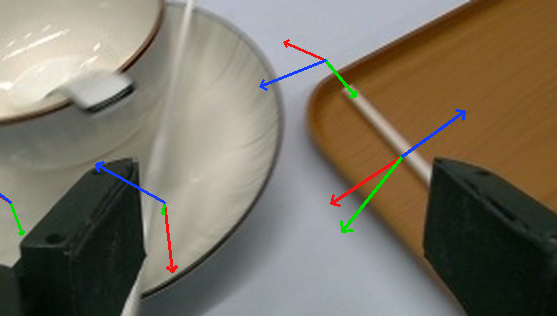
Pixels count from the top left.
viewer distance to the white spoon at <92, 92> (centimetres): 13.1
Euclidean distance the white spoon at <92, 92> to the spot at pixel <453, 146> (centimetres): 17.0
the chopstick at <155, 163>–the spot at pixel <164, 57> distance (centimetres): 5.5
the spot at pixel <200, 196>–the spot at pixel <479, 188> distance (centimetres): 13.8
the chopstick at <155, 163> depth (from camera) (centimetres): 21.3
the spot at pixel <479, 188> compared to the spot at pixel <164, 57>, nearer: spot at pixel <479, 188>
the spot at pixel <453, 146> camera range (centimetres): 22.7
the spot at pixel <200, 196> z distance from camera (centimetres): 20.4
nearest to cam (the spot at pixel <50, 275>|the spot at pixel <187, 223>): spot at pixel <50, 275>
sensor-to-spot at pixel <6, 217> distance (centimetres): 19.6
